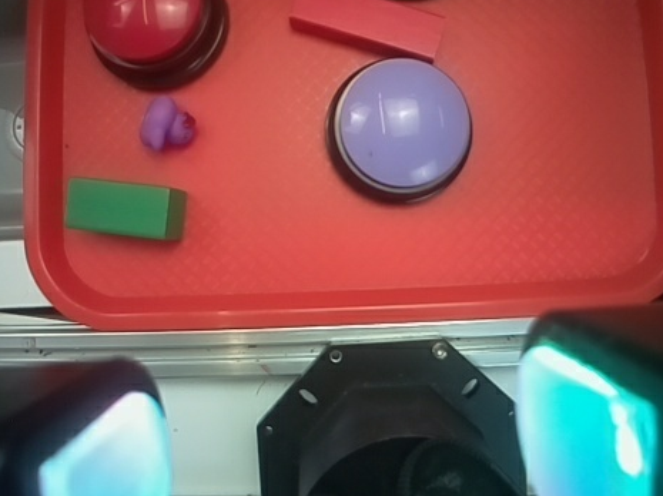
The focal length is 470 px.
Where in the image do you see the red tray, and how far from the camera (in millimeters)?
(586, 157), 279 millimeters

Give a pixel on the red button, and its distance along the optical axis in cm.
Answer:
(151, 4), 25.0 cm

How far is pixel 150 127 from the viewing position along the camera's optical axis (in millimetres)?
266

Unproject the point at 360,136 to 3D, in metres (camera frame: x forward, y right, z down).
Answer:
(0.258, 0.016, -0.062)

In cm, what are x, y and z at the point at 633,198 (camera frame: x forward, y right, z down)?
(27.8, 18.8, -3.0)

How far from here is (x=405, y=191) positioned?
0.866 ft

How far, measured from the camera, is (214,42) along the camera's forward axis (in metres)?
0.273

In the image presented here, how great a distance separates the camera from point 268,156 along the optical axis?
286 millimetres

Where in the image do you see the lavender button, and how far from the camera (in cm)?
(402,127), 25.6 cm

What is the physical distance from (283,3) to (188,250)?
164 mm

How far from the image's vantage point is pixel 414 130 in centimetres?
25.6

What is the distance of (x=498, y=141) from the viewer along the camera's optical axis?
280 millimetres

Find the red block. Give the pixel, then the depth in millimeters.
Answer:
(367, 20), 269 millimeters

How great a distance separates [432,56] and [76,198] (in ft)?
0.724

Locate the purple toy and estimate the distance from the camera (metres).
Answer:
(168, 127), 0.269 metres

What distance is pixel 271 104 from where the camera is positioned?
28.5cm

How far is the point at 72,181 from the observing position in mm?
263

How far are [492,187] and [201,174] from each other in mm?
178

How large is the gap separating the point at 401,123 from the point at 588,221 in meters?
0.133

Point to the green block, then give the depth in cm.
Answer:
(126, 208), 26.1 cm
